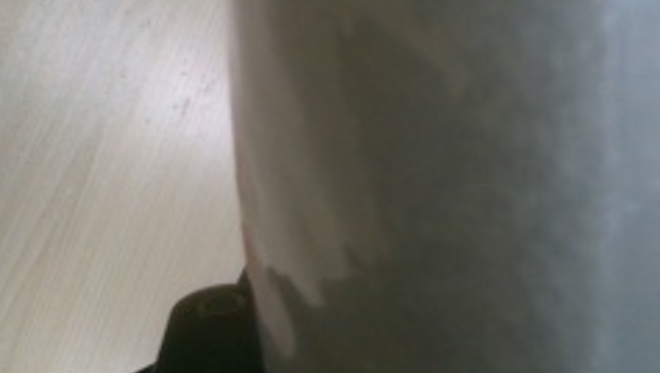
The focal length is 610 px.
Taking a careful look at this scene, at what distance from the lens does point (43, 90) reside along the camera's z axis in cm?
23.8

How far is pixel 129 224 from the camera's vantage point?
34.2 centimetres

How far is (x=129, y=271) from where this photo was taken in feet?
1.18

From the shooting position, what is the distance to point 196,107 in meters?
0.37

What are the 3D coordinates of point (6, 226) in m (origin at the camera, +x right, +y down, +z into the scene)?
(-0.122, 0.015, 0.247)

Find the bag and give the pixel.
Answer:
(483, 165)

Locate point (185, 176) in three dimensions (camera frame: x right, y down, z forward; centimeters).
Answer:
(-8.6, -0.6, 37.9)

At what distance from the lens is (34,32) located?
222 mm

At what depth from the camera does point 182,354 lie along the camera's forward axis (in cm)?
7.5

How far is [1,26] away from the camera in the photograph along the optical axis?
0.678 ft

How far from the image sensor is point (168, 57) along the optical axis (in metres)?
0.32
